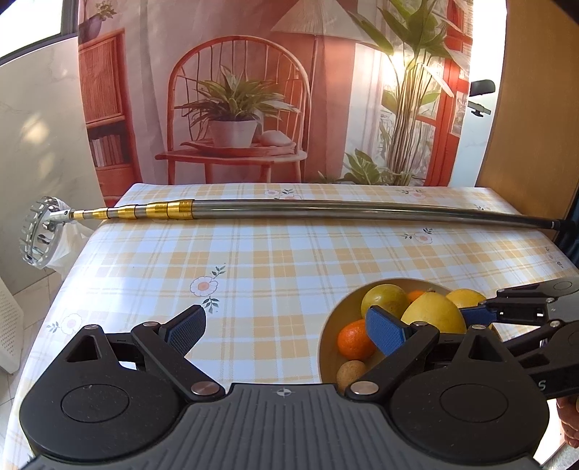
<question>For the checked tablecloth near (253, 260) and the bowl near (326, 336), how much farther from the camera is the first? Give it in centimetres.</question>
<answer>approximately 11.5 cm</answer>
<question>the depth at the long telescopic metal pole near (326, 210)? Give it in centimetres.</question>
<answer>approximately 39.2 cm</answer>
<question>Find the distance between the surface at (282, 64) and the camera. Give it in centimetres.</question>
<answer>approximately 60.2 cm</answer>
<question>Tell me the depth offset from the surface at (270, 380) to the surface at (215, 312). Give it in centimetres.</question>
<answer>approximately 5.5 cm</answer>
